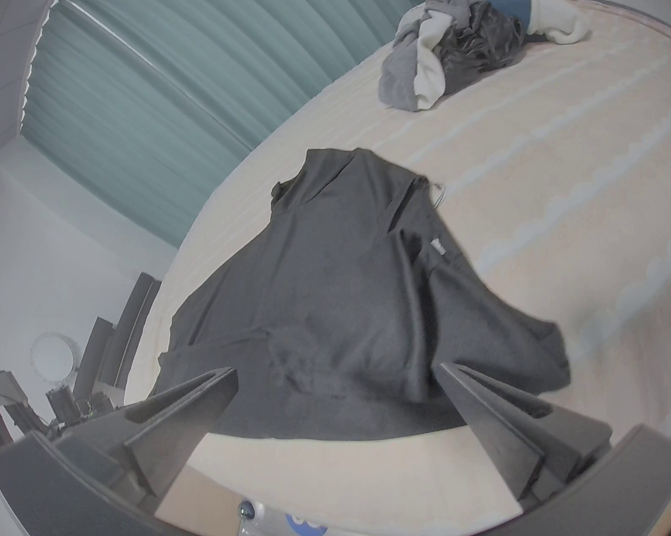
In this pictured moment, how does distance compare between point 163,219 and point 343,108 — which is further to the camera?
point 163,219

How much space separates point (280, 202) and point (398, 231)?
9.90 inches

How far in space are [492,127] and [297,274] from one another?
0.884ft

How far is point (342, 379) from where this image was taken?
0.482 ft

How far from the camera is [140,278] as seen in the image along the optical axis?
6.038 feet

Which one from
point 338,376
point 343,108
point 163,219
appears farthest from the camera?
point 163,219

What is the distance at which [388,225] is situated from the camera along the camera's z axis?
19.4 cm

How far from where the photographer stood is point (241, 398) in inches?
7.98

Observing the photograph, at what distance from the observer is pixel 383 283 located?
16.5 centimetres

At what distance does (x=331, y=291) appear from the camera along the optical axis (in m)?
0.20

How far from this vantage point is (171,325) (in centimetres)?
46.3

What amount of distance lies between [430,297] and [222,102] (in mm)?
1844

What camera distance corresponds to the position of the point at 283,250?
11.63 inches

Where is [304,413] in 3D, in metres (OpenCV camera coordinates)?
(-0.023, 0.114, 0.152)

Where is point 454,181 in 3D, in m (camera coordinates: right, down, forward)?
(0.109, -0.078, 0.176)

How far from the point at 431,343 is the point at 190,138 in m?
2.05

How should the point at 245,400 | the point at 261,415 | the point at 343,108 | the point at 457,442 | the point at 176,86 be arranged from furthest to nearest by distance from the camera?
1. the point at 176,86
2. the point at 343,108
3. the point at 245,400
4. the point at 261,415
5. the point at 457,442

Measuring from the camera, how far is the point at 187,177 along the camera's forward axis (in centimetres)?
164.3

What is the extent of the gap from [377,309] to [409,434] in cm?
8.4

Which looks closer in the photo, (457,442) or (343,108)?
(457,442)

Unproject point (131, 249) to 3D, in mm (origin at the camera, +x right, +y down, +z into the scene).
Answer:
(-2241, -186, 1843)

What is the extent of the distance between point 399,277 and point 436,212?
67 millimetres

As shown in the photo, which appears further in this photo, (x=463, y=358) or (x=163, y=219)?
(x=163, y=219)
